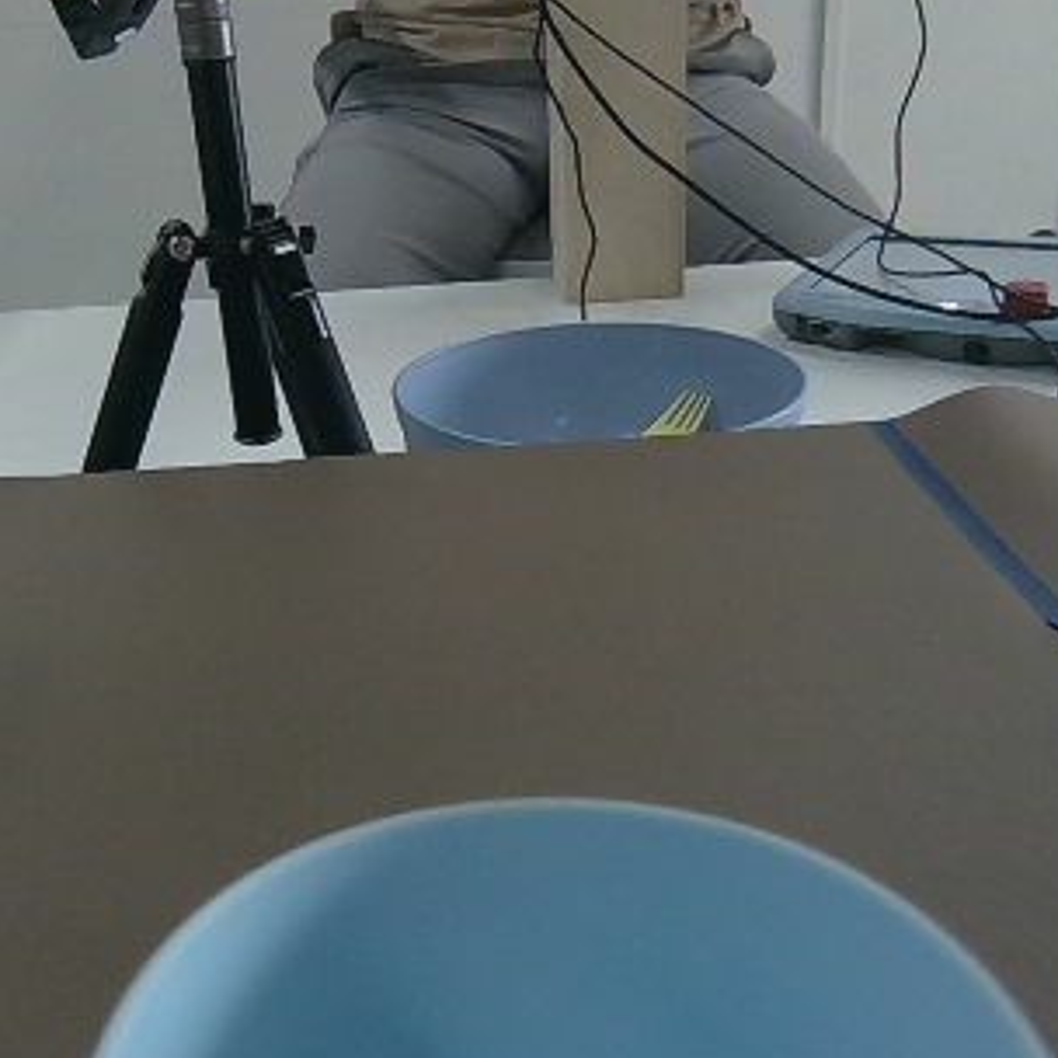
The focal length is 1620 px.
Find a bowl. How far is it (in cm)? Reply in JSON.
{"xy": [544, 384], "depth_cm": 84.2}
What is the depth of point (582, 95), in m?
1.179
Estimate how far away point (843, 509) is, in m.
0.596
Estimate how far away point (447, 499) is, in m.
0.627
